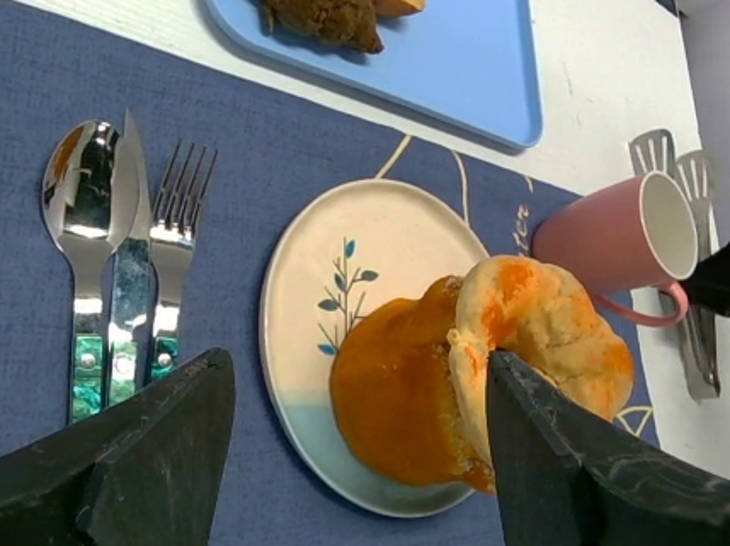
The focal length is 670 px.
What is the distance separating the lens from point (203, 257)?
13.78 inches

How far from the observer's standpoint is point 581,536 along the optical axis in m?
0.08

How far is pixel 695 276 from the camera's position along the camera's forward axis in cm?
60.6

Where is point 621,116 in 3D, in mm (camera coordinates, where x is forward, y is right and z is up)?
(691, 268, 163)

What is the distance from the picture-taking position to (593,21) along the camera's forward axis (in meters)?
0.70

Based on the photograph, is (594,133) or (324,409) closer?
(324,409)

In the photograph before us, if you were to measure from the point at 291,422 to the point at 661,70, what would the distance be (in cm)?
66.0

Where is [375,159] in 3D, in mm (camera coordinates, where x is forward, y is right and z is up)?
(443, 7, 75)

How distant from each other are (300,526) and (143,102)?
23.5cm

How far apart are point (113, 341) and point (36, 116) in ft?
0.36

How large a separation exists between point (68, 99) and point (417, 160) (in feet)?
0.75

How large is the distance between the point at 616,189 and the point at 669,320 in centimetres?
11.3

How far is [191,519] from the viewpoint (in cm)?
11.5

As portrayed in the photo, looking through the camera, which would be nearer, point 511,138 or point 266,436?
point 266,436

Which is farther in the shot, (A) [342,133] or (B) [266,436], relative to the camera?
(A) [342,133]

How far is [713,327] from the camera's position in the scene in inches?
27.01

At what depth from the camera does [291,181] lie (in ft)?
1.30

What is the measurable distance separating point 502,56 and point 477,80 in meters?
0.05

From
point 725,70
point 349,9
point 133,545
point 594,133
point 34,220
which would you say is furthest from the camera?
point 725,70

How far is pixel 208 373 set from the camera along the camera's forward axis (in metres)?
0.13

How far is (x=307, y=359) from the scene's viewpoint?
0.37 metres

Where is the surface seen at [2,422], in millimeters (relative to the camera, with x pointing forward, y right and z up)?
(273, -148, -61)

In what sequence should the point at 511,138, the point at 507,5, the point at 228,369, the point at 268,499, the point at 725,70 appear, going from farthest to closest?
1. the point at 725,70
2. the point at 507,5
3. the point at 511,138
4. the point at 268,499
5. the point at 228,369
